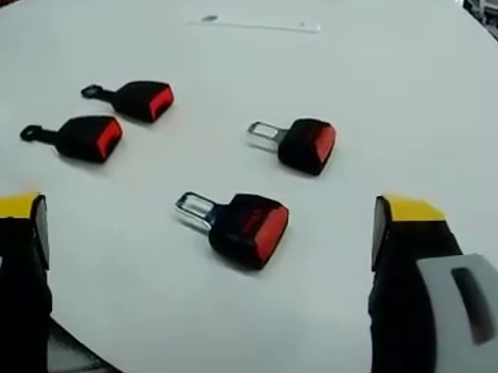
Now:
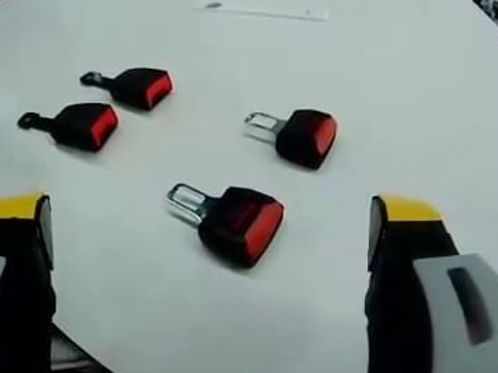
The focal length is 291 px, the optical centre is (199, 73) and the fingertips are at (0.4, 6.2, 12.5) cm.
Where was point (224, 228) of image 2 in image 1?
[234, 233]
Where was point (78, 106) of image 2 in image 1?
[82, 118]
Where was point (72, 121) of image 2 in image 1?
[76, 134]
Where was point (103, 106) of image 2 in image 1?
[107, 118]
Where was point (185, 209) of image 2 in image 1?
[194, 216]
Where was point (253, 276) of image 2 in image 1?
[261, 278]
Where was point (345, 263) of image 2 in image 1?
[348, 265]
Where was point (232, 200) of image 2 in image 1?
[240, 206]
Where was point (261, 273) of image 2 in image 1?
[268, 275]
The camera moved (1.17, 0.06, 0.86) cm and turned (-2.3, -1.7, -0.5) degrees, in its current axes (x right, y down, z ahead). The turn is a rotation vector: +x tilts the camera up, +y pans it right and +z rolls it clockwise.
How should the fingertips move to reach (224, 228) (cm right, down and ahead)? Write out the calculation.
In image 1: (234, 233)
Lens distortion: large, but it mostly cancels out here
Without the rotation = (234, 233) rotated by (2.3, 1.7, 0.5) degrees = (241, 219)
Parallax in x = 241 - 224 = 17 px
Pixels from centre = 241 - 199 = 42 px
Depth = (focal length × move right - pixels from centre × move ahead) / parallax = (291 × 1.17 - 42 × 0.86) / 17 = (340.47 - 36.12) / 17 = 304.35 / 17 = 17.9 cm
Right of the camera ≈ 1.8 cm
Down from the camera ≈ 10.7 cm
Offset = (right, down, depth) - fingertips = (1.8, 10.7, 17.9) - (0.4, 6.2, 12.5) = (1.4, 4.5, 5.4) cm
If I closed now, would that point be between the fingertips? no
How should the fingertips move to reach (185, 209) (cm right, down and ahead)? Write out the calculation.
In image 1: (194, 216)
Lens distortion: large, but it mostly cancels out here
Without the rotation = (194, 216) rotated by (2.3, 1.7, 0.5) degrees = (201, 202)
Parallax in x = 201 - 185 = 16 px
Pixels from centre = 201 - 199 = 2 px
Depth = (focal length × move right - pixels from centre × move ahead) / parallax = (291 × 1.17 - 2 × 0.86) / 16 = (340.47 - 1.72) / 16 = 338.75 / 16 = 21.2 cm
Right of the camera ≈ -1.0 cm
Down from the camera ≈ 10.8 cm
Offset = (right, down, depth) - fingertips = (-1.0, 10.8, 21.2) - (0.4, 6.2, 12.5) = (-1.4, 4.6, 8.7) cm
If I closed now, would that point be between the fingertips? no
